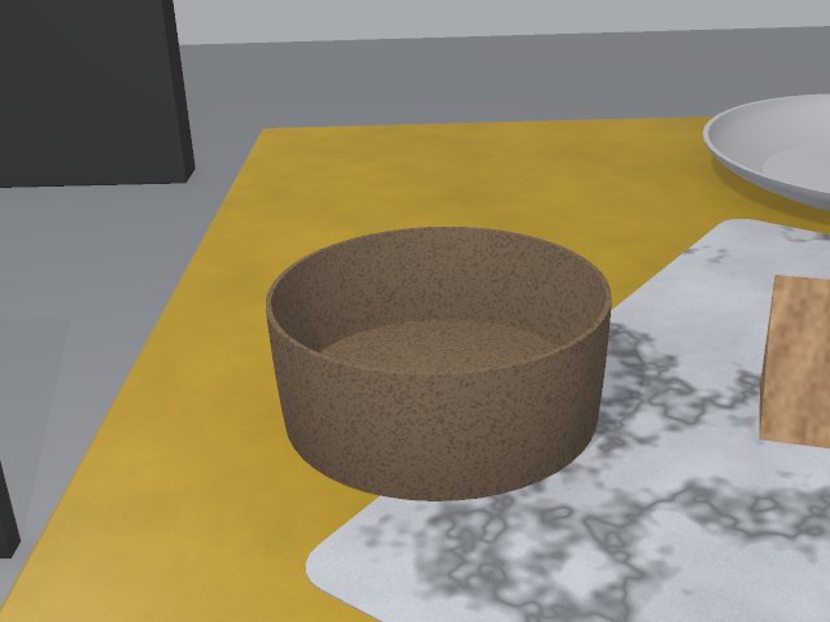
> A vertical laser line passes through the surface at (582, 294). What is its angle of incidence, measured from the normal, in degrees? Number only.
88
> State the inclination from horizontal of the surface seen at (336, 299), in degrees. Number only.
87
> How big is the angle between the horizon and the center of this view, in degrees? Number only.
26
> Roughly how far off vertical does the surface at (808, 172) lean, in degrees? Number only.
90
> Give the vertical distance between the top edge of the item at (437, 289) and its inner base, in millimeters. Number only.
39
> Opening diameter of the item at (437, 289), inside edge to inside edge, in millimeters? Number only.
114
